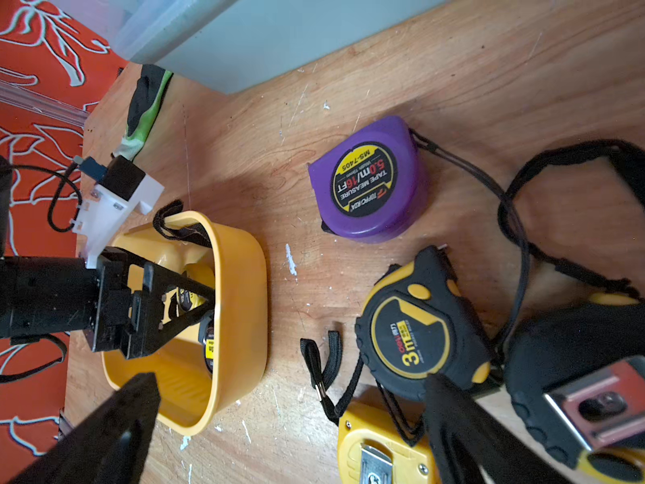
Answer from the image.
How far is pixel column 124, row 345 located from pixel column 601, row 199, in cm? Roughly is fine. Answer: My estimate is 30 cm.
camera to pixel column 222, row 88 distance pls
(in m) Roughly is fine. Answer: Approximately 0.27 m.
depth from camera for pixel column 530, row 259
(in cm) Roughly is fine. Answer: Depth: 15 cm.
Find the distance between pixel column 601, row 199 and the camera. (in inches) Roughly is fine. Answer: The camera is 5 in from pixel column 601, row 199.
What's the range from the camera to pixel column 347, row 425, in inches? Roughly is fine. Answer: That's 7 in.
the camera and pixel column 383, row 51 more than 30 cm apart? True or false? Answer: False.
